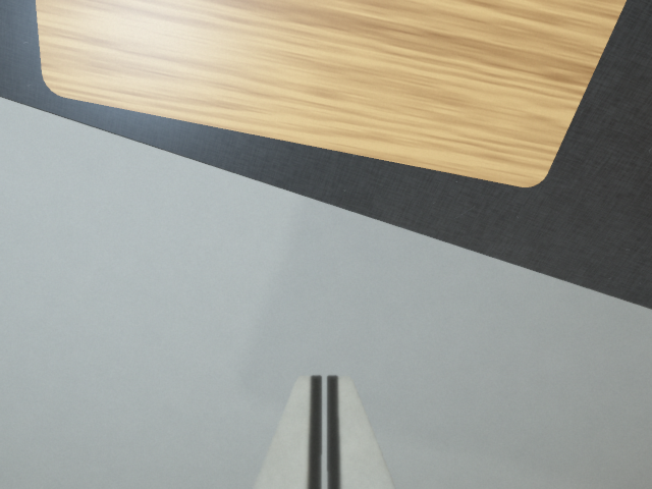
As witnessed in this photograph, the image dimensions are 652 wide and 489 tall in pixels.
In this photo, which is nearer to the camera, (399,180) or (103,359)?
(399,180)

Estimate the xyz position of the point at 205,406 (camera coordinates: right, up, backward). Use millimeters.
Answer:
(-345, -465, -1508)

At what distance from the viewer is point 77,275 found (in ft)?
4.18

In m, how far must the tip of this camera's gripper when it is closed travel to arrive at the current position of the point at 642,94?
0.41

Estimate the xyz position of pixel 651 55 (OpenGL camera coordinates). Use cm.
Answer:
(23.5, 13.6, -38.0)

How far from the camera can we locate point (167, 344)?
1.39 metres

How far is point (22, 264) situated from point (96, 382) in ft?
1.32

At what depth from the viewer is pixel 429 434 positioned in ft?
5.07

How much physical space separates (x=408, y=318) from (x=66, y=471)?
1.22 meters

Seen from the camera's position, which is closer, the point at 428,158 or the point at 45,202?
the point at 428,158

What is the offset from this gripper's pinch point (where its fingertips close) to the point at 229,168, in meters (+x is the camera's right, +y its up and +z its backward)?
(-0.079, 0.089, -0.338)

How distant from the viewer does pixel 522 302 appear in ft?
4.21

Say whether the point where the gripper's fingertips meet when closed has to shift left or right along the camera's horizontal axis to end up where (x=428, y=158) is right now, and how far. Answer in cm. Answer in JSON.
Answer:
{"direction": "right", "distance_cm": 8.3}

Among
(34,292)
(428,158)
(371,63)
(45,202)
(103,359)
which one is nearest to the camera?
(371,63)

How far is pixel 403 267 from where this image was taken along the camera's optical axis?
123.8cm

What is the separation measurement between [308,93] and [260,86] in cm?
3.6

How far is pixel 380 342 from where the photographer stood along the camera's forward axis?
136.3cm

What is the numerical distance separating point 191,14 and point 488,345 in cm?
119.0

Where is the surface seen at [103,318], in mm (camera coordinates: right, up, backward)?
(-568, -188, -1344)

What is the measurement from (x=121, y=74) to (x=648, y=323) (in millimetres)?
1356

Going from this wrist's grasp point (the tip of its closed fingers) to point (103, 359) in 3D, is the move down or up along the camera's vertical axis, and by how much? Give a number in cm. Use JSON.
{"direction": "down", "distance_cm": 28.3}

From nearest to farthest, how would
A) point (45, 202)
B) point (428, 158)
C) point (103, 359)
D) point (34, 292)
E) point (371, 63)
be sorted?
point (371, 63) < point (428, 158) < point (45, 202) < point (34, 292) < point (103, 359)

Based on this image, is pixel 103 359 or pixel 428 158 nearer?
pixel 428 158

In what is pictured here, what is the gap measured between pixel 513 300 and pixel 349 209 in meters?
0.95

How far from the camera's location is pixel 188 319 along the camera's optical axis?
1.34 meters

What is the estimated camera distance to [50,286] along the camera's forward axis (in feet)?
4.25

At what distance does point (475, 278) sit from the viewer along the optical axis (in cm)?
124.9
